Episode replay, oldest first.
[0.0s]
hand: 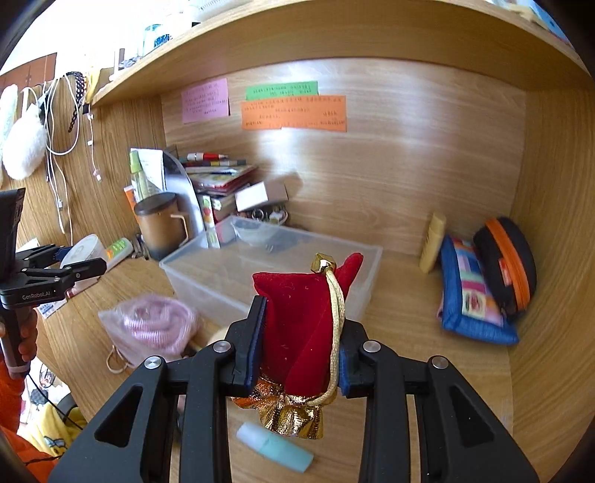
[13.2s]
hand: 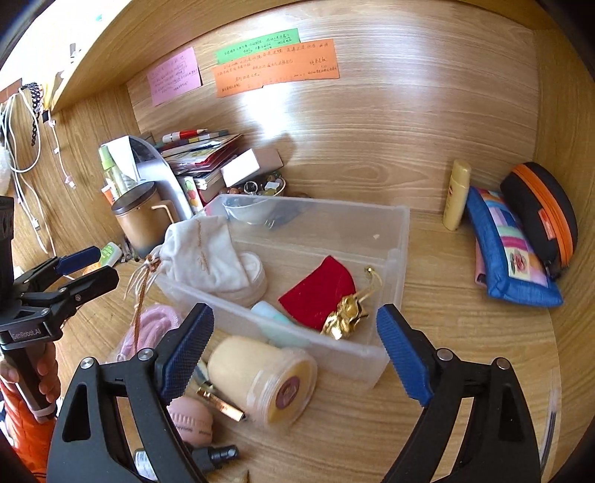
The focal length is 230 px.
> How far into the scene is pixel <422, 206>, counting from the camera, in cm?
32.9
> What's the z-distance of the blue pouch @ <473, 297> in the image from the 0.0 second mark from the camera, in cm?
21.1
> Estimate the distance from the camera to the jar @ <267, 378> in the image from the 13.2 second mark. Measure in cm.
12.2
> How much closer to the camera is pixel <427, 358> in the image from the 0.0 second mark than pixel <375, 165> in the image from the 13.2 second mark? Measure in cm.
10.3
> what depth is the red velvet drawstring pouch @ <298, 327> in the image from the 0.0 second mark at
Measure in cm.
9.8
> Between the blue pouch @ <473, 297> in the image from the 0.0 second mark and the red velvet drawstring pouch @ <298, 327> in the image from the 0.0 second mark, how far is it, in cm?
24.3
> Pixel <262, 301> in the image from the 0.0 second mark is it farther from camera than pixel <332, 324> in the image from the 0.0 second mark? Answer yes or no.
Yes.
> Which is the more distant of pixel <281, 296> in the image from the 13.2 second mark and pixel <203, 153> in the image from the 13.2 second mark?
pixel <203, 153> in the image from the 13.2 second mark
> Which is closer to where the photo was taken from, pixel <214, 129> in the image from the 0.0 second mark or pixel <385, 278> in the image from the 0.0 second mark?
pixel <385, 278> in the image from the 0.0 second mark
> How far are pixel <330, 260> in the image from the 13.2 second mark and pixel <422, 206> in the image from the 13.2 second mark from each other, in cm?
20.5
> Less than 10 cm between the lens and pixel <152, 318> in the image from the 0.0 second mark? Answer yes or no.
No.
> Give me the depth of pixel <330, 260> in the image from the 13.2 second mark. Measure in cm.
24.7
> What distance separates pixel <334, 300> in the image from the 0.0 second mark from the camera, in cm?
9.1
